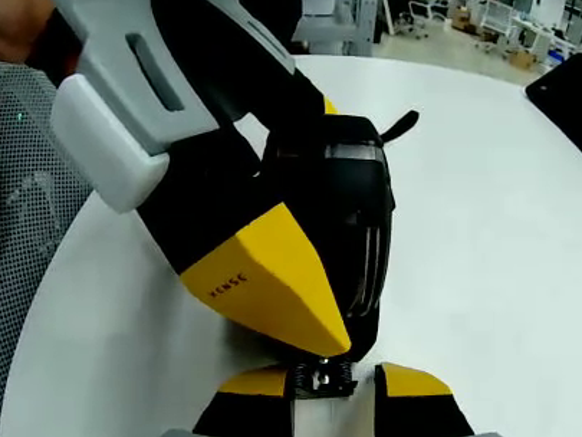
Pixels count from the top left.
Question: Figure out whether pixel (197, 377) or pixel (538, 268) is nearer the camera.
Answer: pixel (197, 377)

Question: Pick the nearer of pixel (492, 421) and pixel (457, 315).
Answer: pixel (492, 421)

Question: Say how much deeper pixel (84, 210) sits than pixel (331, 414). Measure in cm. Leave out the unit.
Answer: 9.9

